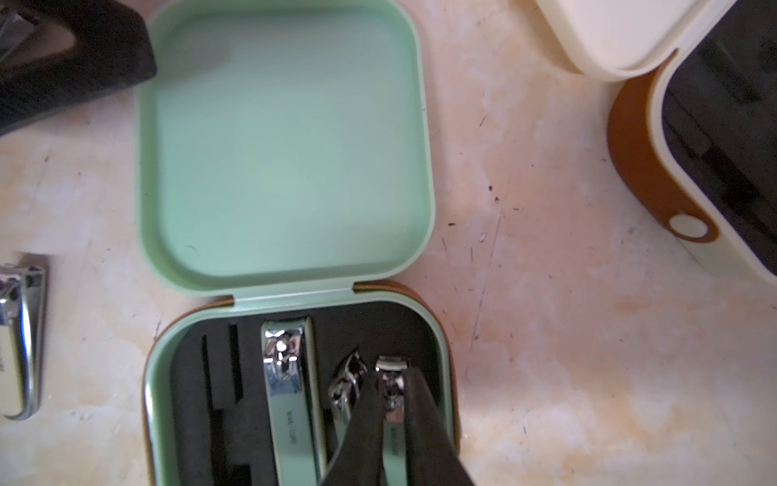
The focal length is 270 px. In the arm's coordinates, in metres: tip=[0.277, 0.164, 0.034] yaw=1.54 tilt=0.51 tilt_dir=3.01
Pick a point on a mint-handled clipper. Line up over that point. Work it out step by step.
Mint-handled clipper: pixel (393, 367)
Going straight down, the gripper lands at: (389, 389)
Error right in the image ~ 0.002 m
Error up in the image ~ 0.005 m
Image right, in the arm's axes = (cos(yaw), sin(yaw)) = (cos(1.54), sin(1.54)) = (0.031, 1.000)
Image up, in the arm's axes = (-sin(yaw), cos(yaw)) = (-1.000, 0.031)
Move = error right * image right + error up * image up = 0.002 * (0.031, 1.000) + 0.005 * (-1.000, 0.031) = (-0.005, 0.002) m
Goal = tip + move = (0.277, 0.164) + (-0.005, 0.002) = (0.272, 0.166) m
Distance to move = sqrt((-0.005)**2 + 0.002**2) = 0.005 m
Lined up to begin with (within 0.02 m)? 0.005 < 0.02, so yes
